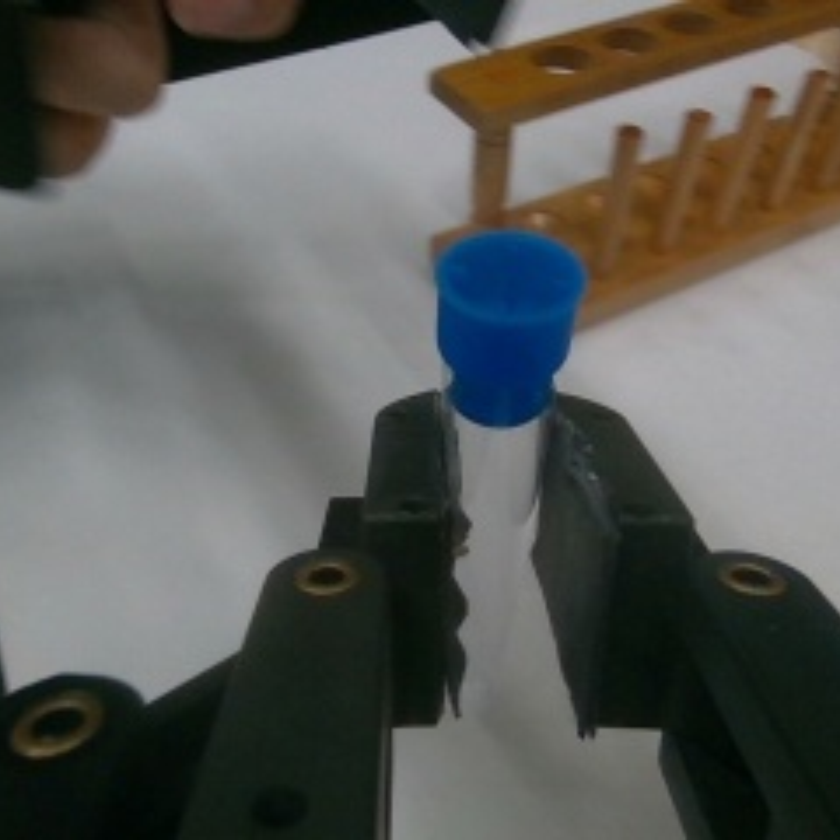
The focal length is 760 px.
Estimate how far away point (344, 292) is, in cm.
31.5
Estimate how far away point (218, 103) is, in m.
0.432
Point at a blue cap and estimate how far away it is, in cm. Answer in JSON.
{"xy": [509, 323], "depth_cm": 6.8}
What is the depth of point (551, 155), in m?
0.386
